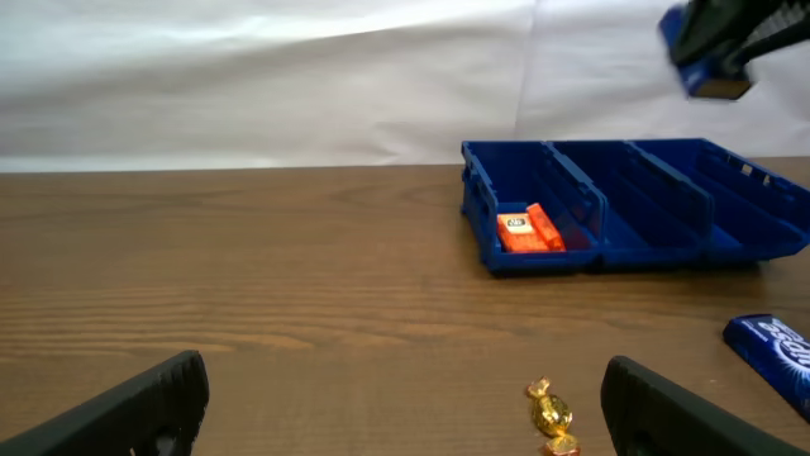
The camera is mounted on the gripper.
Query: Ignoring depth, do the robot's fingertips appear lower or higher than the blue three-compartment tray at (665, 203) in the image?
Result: The robot's fingertips are lower in the image.
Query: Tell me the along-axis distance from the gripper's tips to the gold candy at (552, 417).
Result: Roughly 11.2 centimetres ahead of the tips.
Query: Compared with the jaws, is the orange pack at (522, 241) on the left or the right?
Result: The answer is right.
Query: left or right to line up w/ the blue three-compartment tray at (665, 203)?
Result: For the blue three-compartment tray, it's right.
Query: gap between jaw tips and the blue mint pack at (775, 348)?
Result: About 33.0 centimetres.
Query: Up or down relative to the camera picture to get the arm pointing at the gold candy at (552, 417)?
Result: Shift down, then it points at the gold candy at (552, 417).
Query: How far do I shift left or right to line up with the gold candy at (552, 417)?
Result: Roughly 9.1 centimetres right.
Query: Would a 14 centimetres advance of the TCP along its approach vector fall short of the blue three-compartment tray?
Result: yes
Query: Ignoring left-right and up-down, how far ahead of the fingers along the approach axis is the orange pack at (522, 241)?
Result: 27.9 centimetres.
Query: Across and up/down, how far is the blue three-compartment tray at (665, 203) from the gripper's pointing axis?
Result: The alignment correction needed for the blue three-compartment tray at (665, 203) in the tool frame is 24.9 centimetres right and 8.5 centimetres down.
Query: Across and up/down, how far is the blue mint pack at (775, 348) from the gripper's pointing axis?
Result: The alignment correction needed for the blue mint pack at (775, 348) in the gripper's own frame is 25.6 centimetres right and 12.8 centimetres down.
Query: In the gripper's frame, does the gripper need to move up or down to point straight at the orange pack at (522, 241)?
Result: In gripper coordinates, pointing straight at the orange pack at (522, 241) requires the gripper to move down.
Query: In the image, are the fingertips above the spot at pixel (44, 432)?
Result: Yes.
